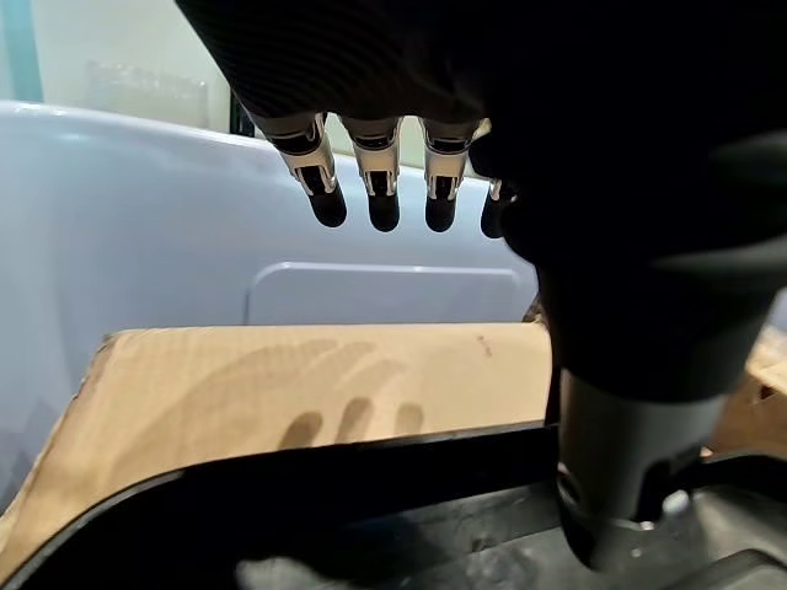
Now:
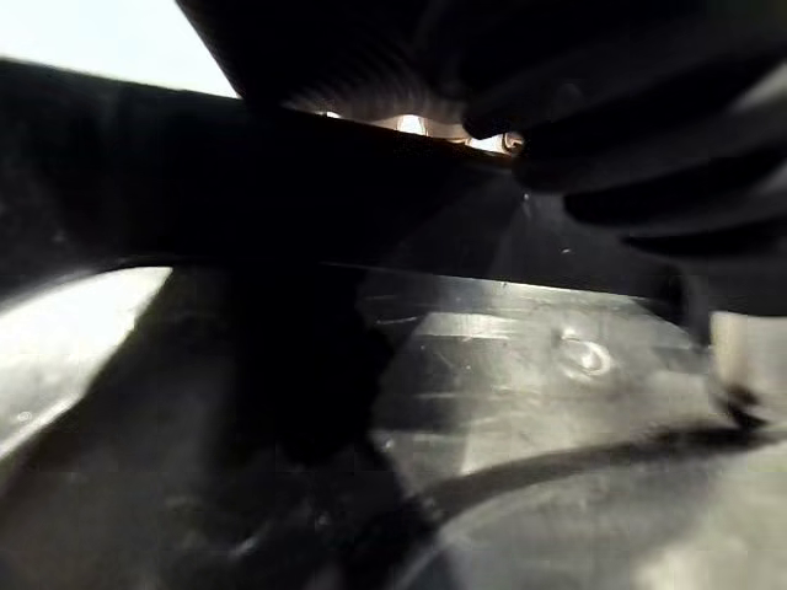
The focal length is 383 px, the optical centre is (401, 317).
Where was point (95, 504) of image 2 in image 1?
out of view
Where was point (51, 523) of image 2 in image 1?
out of view
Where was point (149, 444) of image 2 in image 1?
out of view
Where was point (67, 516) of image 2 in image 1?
out of view
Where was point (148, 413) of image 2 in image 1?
out of view
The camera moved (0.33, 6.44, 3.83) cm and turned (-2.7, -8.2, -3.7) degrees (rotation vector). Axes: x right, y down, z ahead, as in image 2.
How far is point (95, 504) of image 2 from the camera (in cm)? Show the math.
Same point in image 1: out of view, so can't triangulate
Depth: about 7.9 cm
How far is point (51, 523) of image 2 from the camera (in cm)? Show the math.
Same point in image 1: out of view, so can't triangulate
Depth: about 7.3 cm
